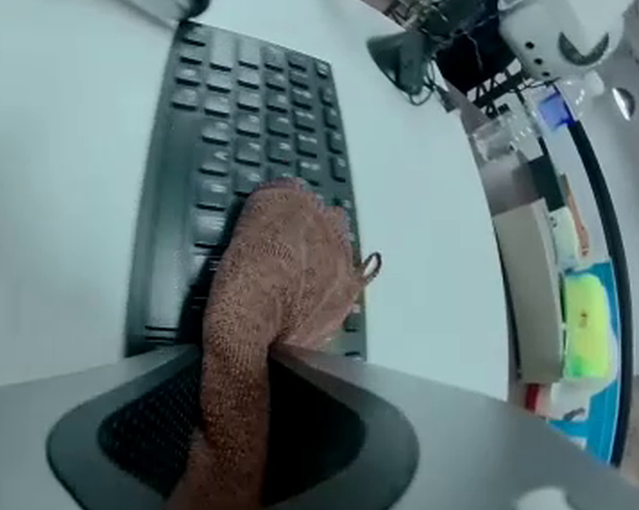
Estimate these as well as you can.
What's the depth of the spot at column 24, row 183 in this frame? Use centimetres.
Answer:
~7.4 centimetres.
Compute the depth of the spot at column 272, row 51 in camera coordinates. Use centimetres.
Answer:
~16.0 centimetres.
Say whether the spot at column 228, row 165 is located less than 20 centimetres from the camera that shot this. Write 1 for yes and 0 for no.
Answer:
1
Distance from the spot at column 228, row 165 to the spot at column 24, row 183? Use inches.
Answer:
~4.2 inches.
